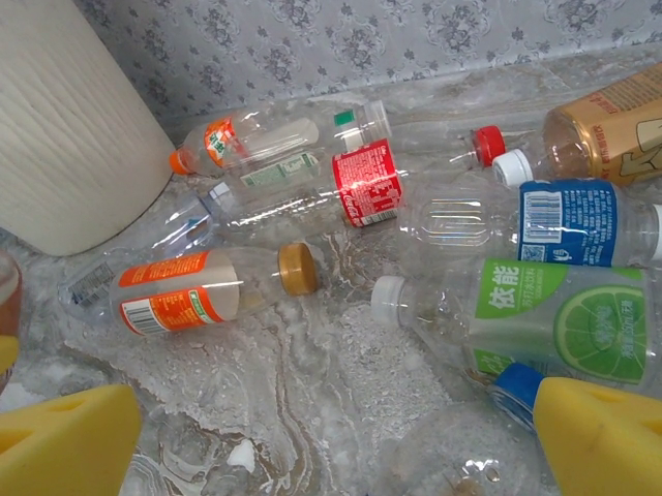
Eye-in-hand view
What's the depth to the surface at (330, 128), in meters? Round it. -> 0.38 meters
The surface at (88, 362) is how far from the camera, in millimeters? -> 367 millimeters
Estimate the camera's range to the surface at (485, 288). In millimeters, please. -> 212 millimeters
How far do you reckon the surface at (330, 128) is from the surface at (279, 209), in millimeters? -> 89 millimeters
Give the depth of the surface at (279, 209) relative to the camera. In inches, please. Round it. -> 15 inches
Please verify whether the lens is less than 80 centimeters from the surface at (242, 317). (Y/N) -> Y
